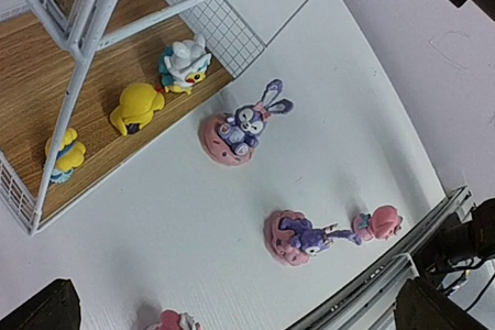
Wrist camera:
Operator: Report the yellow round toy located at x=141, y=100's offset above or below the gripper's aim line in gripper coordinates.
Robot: Down 35 millimeters
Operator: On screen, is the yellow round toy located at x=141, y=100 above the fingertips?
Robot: Yes
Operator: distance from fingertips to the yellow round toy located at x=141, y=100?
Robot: About 242 millimeters
